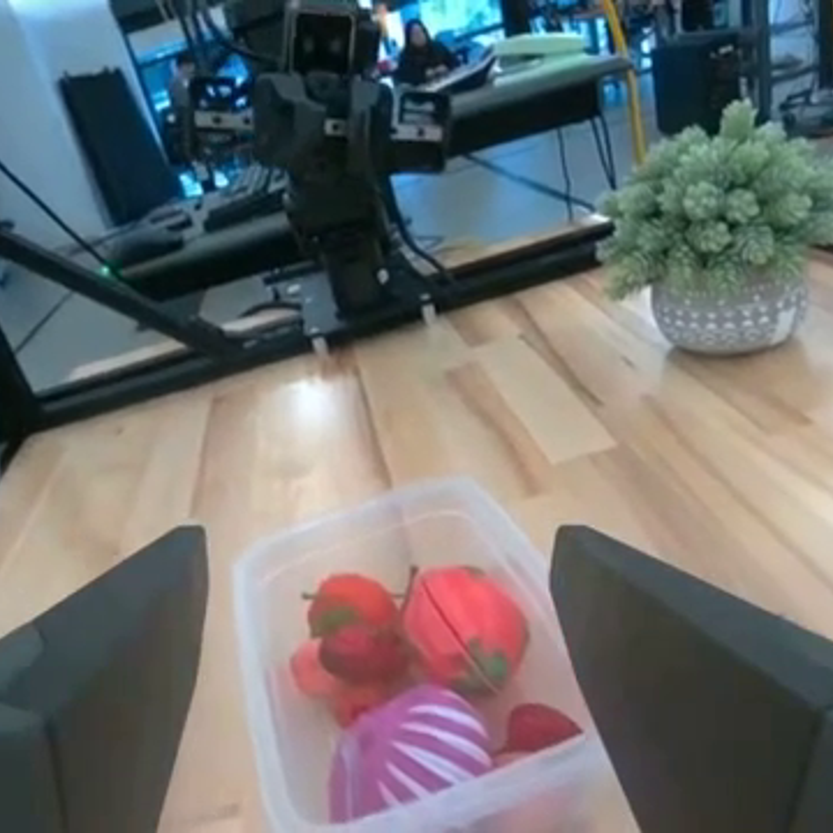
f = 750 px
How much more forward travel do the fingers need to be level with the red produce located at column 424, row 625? 14.9 centimeters
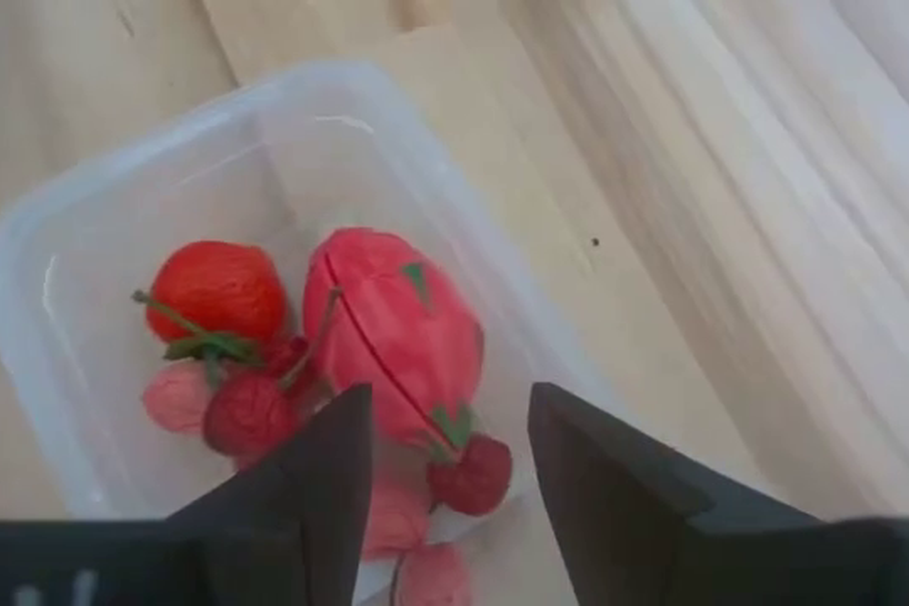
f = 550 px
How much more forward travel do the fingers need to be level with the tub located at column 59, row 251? 4.8 centimeters
